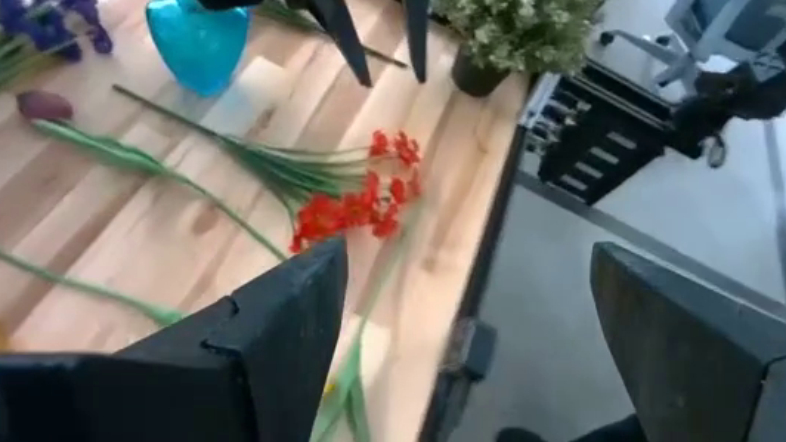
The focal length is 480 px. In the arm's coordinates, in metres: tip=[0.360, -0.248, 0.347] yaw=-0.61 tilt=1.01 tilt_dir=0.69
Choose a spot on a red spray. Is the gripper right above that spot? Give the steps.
Red spray: pixel (350, 200)
Where the gripper would land: (281, 437)
Error right in the image ≈ 0.024 m
Error up in the image ≈ 0.199 m
Image right, in the arm's axes = (cos(yaw), sin(yaw)) = (cos(-0.61), sin(-0.61)) = (0.820, -0.573)
Image up, in the arm's axes = (-sin(yaw), cos(yaw)) = (0.573, 0.820)
Move = error right × image right + error up × image up = 0.024 × (0.820, -0.573) + 0.199 × (0.573, 0.820) = (0.134, 0.149) m
Goal = tip + move = (0.360, -0.248) + (0.134, 0.149) = (0.494, -0.099) m
Length of the move = √(0.134² + 0.149²) = 0.200 m
Lined up (within 0.02 m)? 0.200 ≥ 0.02, so no
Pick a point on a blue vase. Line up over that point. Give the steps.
Blue vase: pixel (198, 37)
Where the gripper would land: (281, 437)
Error right in the image ≈ -0.140 m
Error up in the image ≈ 0.311 m
Image right, in the arm's axes = (cos(yaw), sin(yaw)) = (cos(-0.61), sin(-0.61)) = (0.820, -0.573)
Image up, in the arm's axes = (-sin(yaw), cos(yaw)) = (0.573, 0.820)
Move = error right × image right + error up × image up = -0.140 × (0.820, -0.573) + 0.311 × (0.573, 0.820) = (0.063, 0.335) m
Goal = tip + move = (0.360, -0.248) + (0.063, 0.335) = (0.423, 0.087) m
Length of the move = √(0.063² + 0.335²) = 0.341 m
Already lined up (within 0.02 m)? 0.341 ≥ 0.02, so no
